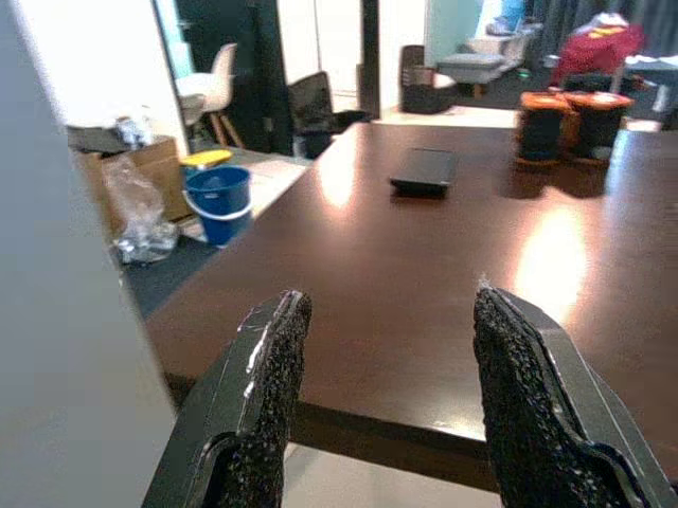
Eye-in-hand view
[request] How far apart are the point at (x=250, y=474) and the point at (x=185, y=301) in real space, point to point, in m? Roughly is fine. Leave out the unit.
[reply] 0.33
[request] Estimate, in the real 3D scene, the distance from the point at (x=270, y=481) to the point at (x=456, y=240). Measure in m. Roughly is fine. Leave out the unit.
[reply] 0.39
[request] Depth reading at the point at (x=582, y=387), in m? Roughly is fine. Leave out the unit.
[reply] 0.07
